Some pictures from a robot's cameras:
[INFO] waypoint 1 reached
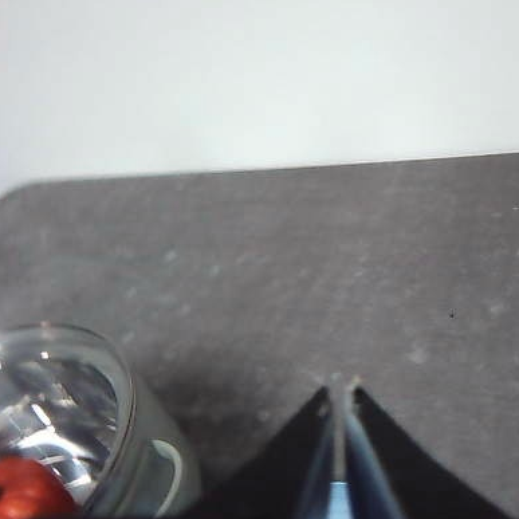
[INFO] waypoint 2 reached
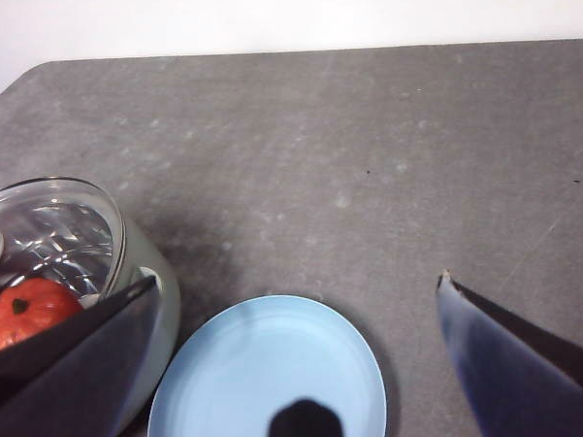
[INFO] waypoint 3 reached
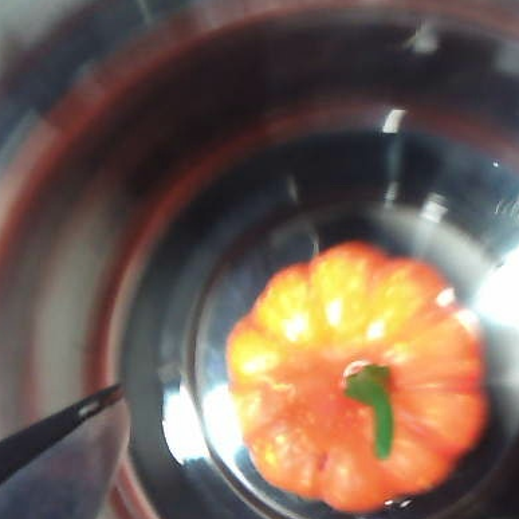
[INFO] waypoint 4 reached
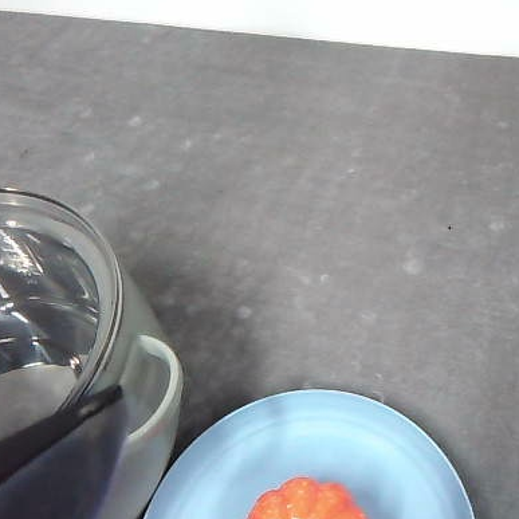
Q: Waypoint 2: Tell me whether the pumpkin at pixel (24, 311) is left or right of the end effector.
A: Left.
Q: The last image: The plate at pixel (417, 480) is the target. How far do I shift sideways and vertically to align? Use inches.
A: 2.0in to the right / 7.3in down.
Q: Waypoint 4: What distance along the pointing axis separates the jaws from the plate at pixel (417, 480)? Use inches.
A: 7.9in.
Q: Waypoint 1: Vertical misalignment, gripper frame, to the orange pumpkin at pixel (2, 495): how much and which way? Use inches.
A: 7.5in down.
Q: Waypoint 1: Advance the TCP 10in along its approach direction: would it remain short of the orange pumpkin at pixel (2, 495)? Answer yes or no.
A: No.
